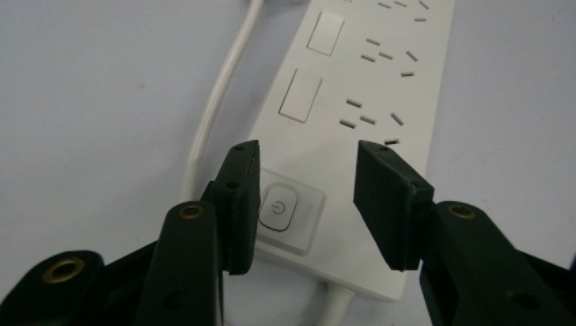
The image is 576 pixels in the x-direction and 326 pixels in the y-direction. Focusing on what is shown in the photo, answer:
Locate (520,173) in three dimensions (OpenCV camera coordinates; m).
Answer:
(0.139, 0.006, 0.174)

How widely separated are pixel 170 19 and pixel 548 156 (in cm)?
25.1

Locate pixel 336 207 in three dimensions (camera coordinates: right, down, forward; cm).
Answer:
(2.1, 1.9, 12.8)

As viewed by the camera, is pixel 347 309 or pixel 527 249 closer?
pixel 347 309

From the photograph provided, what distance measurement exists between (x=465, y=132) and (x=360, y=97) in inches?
3.05

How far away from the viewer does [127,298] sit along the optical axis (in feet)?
0.211

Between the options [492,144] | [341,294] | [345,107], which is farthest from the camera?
[492,144]

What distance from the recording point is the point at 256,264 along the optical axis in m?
0.139

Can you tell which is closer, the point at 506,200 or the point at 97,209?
the point at 97,209

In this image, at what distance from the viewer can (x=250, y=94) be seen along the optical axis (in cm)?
17.2

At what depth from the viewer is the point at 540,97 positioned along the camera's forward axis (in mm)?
198

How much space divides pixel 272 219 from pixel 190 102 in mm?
87

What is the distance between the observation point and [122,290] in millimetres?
64

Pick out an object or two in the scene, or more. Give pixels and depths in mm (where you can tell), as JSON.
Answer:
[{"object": "white cable", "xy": [209, 113]}, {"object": "white power strip", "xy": [353, 88], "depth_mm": 151}, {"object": "pale table", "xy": [95, 88], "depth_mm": 161}]

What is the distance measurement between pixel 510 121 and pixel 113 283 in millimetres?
224

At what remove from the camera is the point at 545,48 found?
21.7cm

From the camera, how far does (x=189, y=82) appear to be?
17.0 centimetres

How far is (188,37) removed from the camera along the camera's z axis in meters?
0.181
